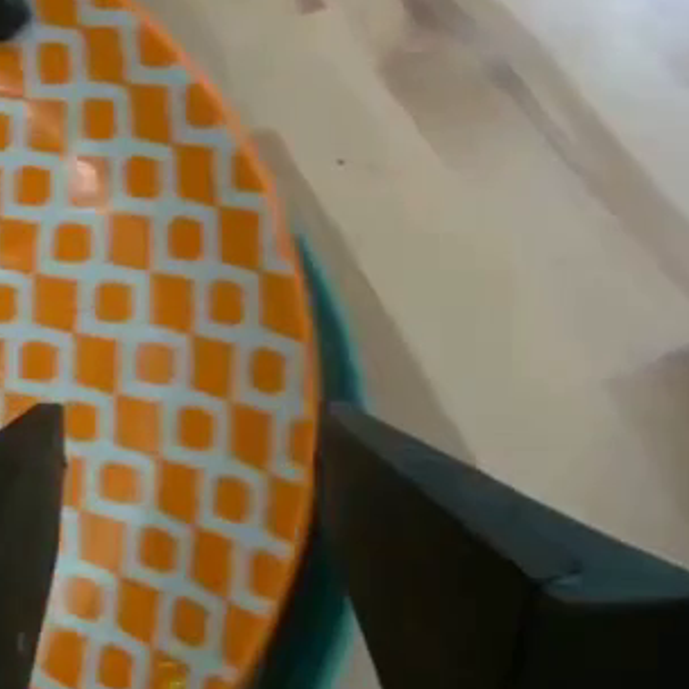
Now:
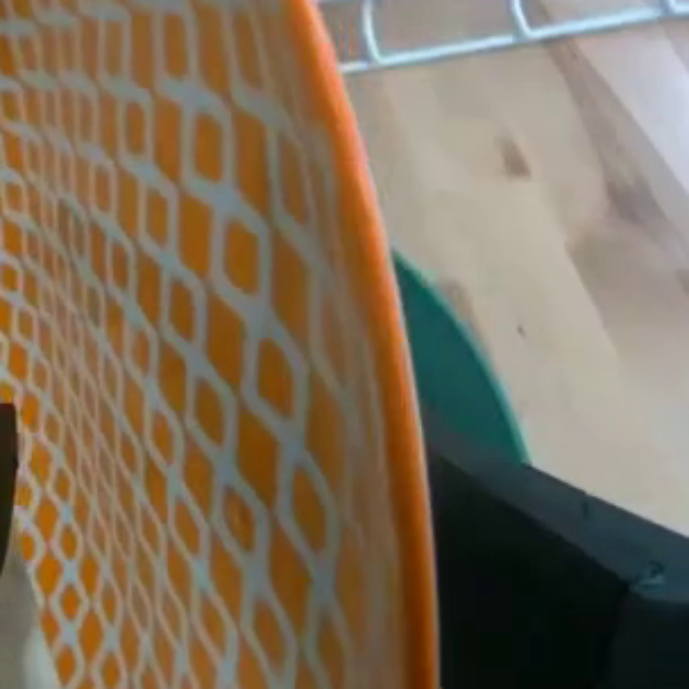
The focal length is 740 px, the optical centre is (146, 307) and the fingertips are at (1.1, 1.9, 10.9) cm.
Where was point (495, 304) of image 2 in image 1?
[310, 143]
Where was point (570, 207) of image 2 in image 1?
[371, 28]
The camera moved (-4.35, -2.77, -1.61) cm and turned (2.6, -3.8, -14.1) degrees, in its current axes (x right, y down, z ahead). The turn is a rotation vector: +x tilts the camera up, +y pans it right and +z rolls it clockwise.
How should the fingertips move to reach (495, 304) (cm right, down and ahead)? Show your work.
Match in image 1: (310, 143)
Lens distortion: small
With the camera's turn undone = (310, 143) rotated by (-2.6, 3.8, 14.1) degrees = (392, 226)
Disparity in x = 392 - 495 = -103 px
Pixels from centre = 392 - 146 = 246 px
Depth = (focal length · move right - pixels from centre · move ahead) / disparity = (740 · (-4.35) - 246 · (-1.61)) / (-103) = (-3219 - (-396.06)) / (-103) = -2822.94 / (-103) = 27.4 cm
Right of the camera = (x - centre x) · depth / focal length = (495 - 146) · 27.4 / 740 = 12.9 cm
Down from the camera = (y - centre y) · depth / focal length = (304 - 307) · 27.4 / 740 = -0.1 cm
Offset = (right, down, depth) - fingertips = (12.9, -0.1, 27.4) - (1.1, 1.9, 10.9) = (11.8, -2.0, 16.5) cm
If I closed now, would that point be between the fingertips? no
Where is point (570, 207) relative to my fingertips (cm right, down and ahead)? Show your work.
Match in image 1: (371, 28)
Lens distortion: small
With the camera's turn undone = (371, 28) rotated by (-2.6, 3.8, 14.1) degrees = (480, 128)
Disparity in x = 480 - 570 = -90 px
Pixels from centre = 480 - 146 = 334 px
Depth = (focal length · move right - pixels from centre · move ahead) / disparity = (740 · (-4.35) - 334 · (-1.61)) / (-90) = (-3219 - (-537.74)) / (-90) = -2681.26 / (-90) = 29.8 cm
Right of the camera = (x - centre x) · depth / focal length = (570 - 146) · 29.8 / 740 = 17.1 cm
Down from the camera = (y - centre y) · depth / focal length = (207 - 307) · 29.8 / 740 = -4.0 cm
Offset = (right, down, depth) - fingertips = (17.1, -4.0, 29.8) - (1.1, 1.9, 10.9) = (16.0, -5.9, 18.9) cm
If I closed now, would that point be between the fingertips? no
